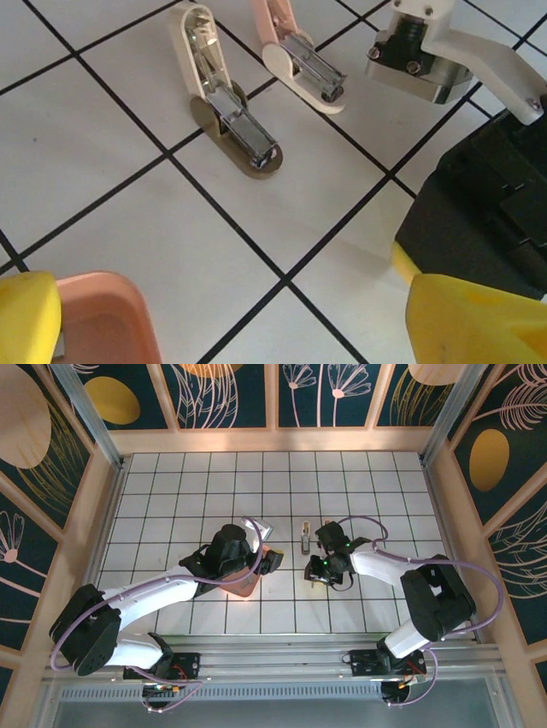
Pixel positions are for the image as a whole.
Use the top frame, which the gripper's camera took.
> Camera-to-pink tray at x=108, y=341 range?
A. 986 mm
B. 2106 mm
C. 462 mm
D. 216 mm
D
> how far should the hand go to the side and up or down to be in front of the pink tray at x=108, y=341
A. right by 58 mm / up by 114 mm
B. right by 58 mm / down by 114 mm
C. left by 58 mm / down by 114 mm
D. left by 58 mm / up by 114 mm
C
